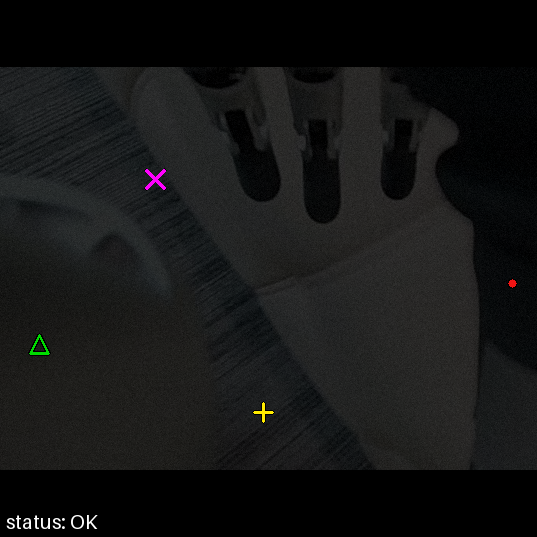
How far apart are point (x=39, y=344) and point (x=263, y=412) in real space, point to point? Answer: ~47.1 cm.
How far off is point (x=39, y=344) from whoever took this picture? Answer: ~16.2 cm.
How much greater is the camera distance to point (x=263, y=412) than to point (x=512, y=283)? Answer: ~54.0 cm.
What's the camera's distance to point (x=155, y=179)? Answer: ~60.2 cm.
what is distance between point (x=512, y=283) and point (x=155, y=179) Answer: ~57.4 cm.
